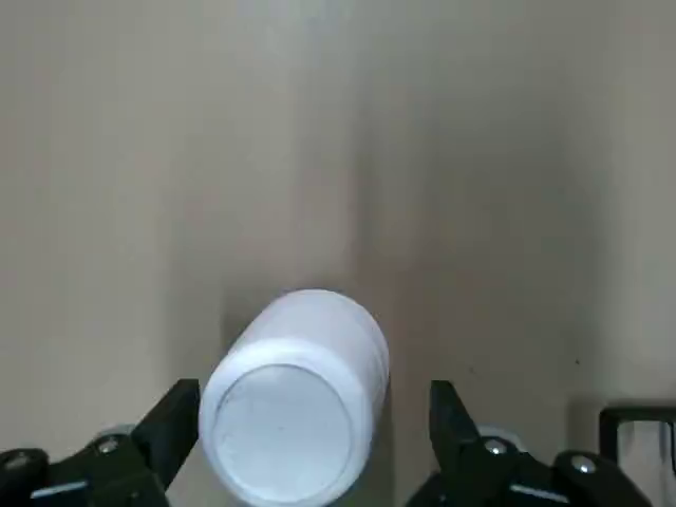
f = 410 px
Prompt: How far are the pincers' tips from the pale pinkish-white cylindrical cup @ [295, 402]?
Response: My estimate: 1.2 in.

